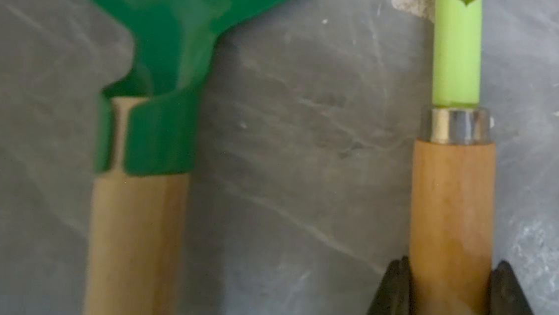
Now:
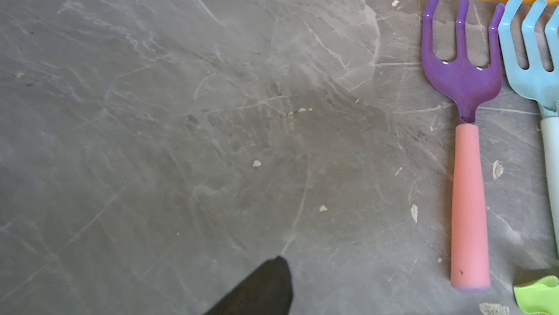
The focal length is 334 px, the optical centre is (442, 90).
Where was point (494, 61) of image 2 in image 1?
out of view
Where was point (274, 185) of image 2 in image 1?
out of view
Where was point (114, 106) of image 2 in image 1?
out of view
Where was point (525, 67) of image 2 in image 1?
out of view
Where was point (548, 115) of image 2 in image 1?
out of view
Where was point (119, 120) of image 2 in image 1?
out of view
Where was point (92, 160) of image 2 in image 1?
out of view
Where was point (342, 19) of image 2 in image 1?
out of view
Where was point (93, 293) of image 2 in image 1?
out of view
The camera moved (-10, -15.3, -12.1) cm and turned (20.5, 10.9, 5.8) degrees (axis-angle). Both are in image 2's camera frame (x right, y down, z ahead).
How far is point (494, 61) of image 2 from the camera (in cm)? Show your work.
In image 1: out of view, so can't triangulate
Depth: about 29.1 cm
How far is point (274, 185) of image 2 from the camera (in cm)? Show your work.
In image 1: out of view, so can't triangulate
Depth: about 21.2 cm
